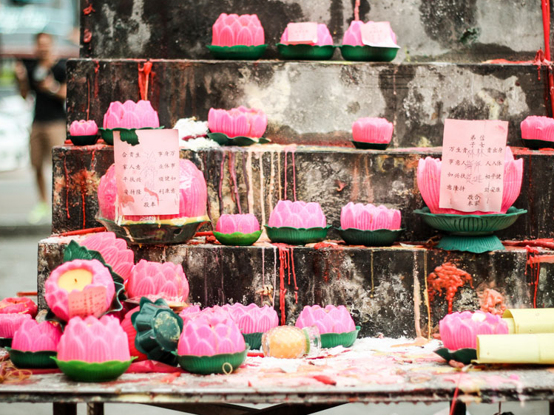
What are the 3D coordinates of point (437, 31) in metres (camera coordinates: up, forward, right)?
(0.74, 3.37, 0.68)

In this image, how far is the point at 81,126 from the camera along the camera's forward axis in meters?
3.12

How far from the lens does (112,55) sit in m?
3.42

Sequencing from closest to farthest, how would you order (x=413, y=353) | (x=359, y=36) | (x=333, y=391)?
(x=333, y=391) < (x=413, y=353) < (x=359, y=36)

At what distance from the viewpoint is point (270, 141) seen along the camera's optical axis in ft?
10.6

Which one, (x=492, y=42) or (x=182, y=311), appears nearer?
(x=182, y=311)

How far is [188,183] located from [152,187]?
16 cm

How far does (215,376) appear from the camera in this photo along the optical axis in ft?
7.15

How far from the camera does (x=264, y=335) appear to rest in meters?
2.46

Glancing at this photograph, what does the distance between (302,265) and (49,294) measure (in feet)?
2.98

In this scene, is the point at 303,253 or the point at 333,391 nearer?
the point at 333,391

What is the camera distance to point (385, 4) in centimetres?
337

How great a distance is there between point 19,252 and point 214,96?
6.03 m

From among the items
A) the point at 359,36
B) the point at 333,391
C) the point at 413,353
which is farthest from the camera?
the point at 359,36

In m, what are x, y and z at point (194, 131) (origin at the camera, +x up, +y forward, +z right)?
(0.30, 3.18, -0.32)

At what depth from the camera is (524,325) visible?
7.71ft

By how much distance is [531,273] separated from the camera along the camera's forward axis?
273cm

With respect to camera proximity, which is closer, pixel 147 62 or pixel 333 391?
pixel 333 391

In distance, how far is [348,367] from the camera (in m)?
2.31

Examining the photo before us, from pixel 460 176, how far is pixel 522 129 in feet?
2.21

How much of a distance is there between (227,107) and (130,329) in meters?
1.16

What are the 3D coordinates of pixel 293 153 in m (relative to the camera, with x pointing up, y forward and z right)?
(0.20, 3.03, 0.06)

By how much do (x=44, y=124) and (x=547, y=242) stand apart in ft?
21.9
